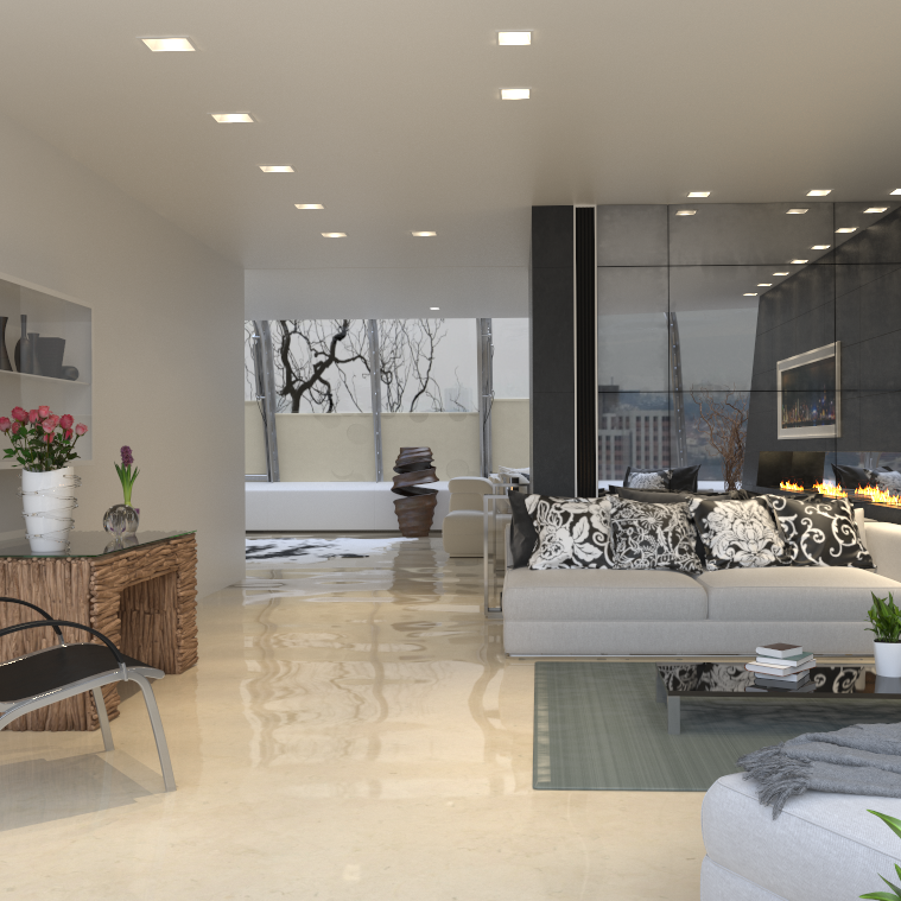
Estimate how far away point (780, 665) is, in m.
4.569
